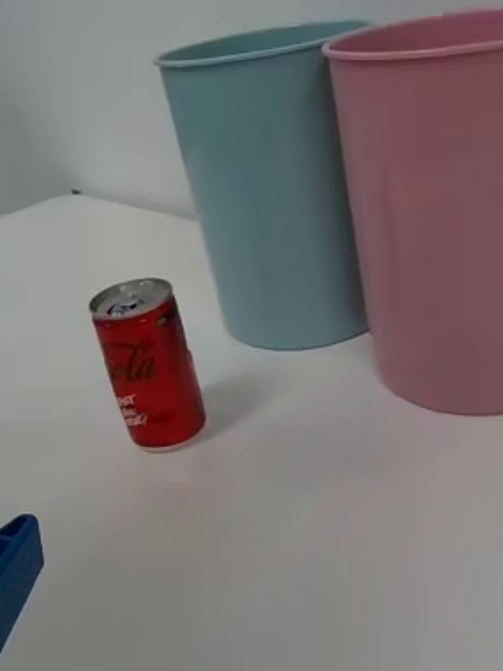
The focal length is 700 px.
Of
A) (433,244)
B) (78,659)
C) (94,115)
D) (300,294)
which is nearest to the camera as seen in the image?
(78,659)

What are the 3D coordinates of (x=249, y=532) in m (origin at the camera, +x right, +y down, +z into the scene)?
(-0.001, 0.107, 0.380)

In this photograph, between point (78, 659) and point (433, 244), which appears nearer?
point (78, 659)

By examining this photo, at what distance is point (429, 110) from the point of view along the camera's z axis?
345 millimetres

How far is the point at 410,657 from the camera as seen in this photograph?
295 millimetres

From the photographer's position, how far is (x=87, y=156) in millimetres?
1021

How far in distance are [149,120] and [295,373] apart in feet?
1.574

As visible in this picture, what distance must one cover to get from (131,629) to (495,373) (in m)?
0.249

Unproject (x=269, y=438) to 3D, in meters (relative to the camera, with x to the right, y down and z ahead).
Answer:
(0.012, 0.067, 0.451)

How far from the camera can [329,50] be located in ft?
1.275

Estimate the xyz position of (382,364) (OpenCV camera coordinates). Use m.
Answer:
(0.090, 0.020, 0.474)

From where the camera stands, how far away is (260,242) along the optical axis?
0.503 metres

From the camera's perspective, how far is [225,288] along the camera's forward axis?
1.825 ft

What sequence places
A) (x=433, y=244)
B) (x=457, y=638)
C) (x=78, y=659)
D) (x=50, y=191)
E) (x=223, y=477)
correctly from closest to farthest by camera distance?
(x=457, y=638)
(x=78, y=659)
(x=433, y=244)
(x=223, y=477)
(x=50, y=191)

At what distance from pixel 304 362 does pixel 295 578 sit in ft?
0.681

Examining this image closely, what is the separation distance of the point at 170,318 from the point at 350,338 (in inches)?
6.78

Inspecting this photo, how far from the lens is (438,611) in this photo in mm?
312

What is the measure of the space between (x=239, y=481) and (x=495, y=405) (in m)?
0.164

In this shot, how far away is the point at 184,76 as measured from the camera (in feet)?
1.515

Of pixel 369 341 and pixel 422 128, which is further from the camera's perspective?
pixel 369 341

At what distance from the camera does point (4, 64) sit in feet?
3.576

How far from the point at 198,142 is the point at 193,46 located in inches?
4.79

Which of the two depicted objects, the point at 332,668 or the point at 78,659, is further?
the point at 78,659
